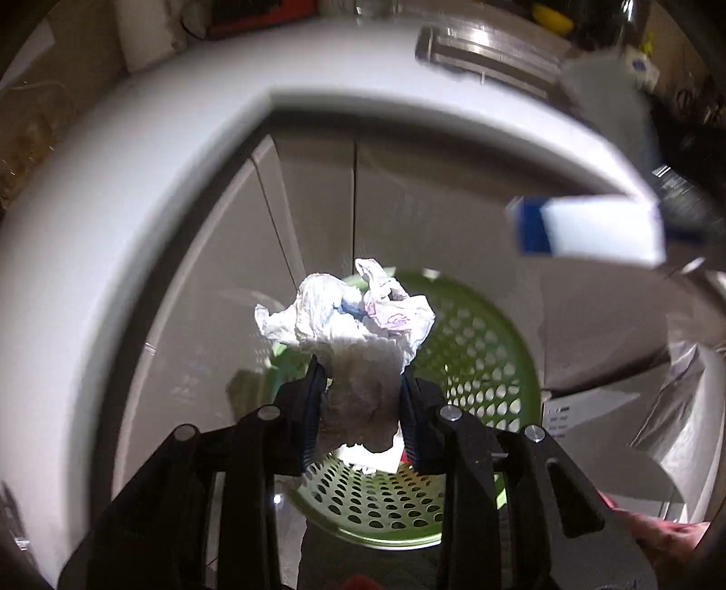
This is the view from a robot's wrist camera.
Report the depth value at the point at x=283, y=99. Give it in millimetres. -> ~175 millimetres
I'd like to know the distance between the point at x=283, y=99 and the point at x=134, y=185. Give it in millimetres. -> ~130 millimetres
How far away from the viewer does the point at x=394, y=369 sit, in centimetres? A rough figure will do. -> ~10 centimetres
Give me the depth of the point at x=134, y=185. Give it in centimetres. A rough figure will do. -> ~12 centimetres
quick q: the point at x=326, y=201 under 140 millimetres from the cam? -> no
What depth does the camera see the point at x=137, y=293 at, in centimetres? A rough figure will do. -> ~11 centimetres
